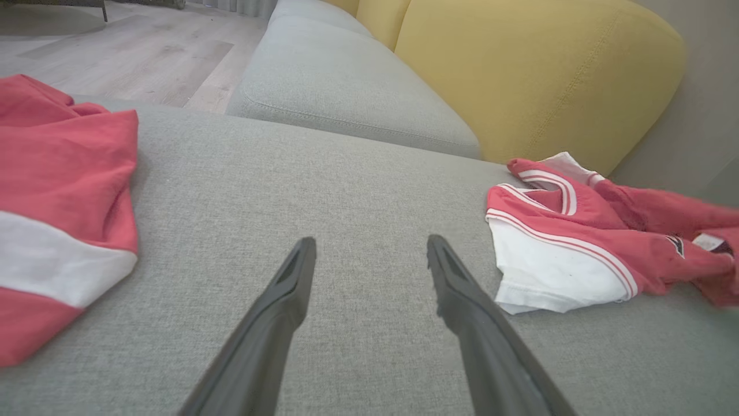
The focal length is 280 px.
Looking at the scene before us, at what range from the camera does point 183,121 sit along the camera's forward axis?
0.994 ft

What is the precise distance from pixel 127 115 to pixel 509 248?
0.333 metres

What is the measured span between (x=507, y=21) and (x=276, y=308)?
88.3cm

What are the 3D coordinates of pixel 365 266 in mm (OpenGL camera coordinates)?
(-3, -33, -206)

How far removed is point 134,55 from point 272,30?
920 millimetres

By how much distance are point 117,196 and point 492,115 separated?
0.743 meters

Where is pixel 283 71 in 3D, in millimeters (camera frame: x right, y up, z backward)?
(-181, 312, -583)

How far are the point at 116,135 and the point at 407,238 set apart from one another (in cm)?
23.2

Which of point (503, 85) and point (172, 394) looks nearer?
point (172, 394)

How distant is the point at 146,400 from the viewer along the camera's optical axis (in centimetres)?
12.0

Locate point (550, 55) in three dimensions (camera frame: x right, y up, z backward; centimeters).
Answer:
(36.7, 33.7, -55.8)

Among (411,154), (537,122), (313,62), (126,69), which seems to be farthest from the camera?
(126,69)

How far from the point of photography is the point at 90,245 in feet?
0.455

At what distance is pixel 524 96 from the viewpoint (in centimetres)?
61.0

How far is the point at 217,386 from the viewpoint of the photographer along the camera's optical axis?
0.180ft

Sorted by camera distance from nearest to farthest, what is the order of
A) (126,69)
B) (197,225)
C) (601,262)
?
(197,225) < (601,262) < (126,69)

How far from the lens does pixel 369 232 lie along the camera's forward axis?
23.4 cm

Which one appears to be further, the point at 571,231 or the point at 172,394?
the point at 571,231

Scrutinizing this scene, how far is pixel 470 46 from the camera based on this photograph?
2.657ft

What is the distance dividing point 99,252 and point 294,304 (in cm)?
13.3

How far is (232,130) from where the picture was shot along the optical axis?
1.024 feet

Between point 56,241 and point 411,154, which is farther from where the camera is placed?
point 411,154

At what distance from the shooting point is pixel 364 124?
0.546m
